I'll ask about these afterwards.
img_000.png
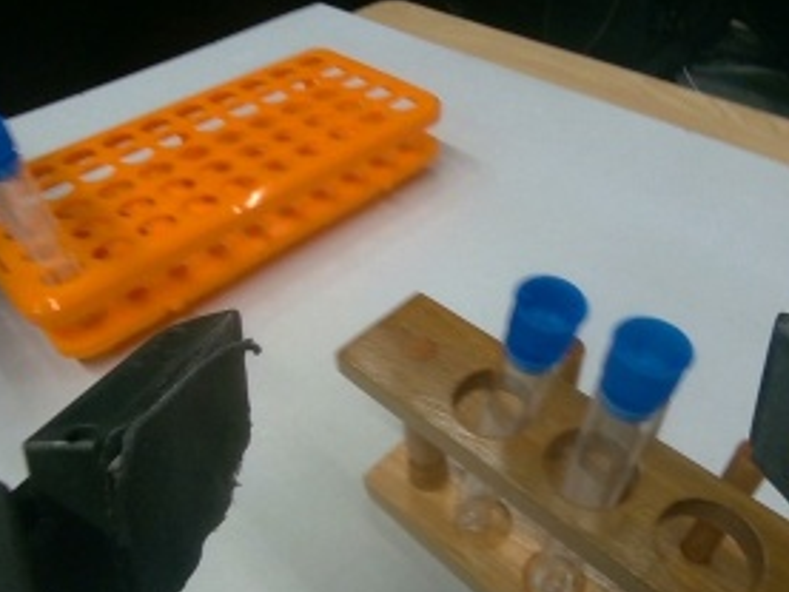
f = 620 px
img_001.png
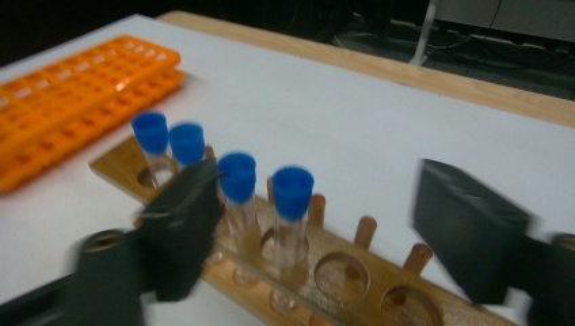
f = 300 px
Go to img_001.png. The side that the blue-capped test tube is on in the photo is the left.
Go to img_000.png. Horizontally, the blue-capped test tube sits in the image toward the right.
